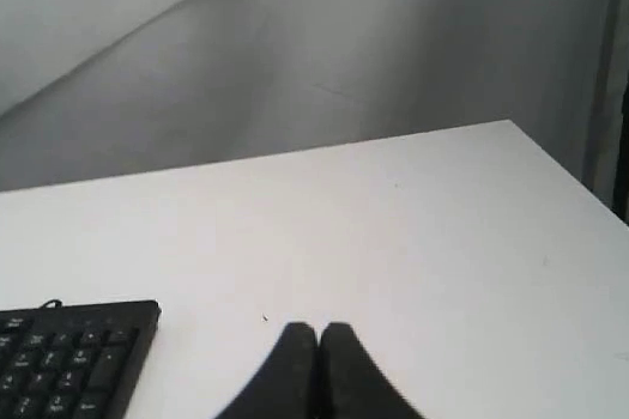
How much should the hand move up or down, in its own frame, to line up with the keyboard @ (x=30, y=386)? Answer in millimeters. down 136
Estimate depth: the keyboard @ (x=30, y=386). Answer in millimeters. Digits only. 354
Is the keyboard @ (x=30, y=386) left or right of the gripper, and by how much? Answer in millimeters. left 166
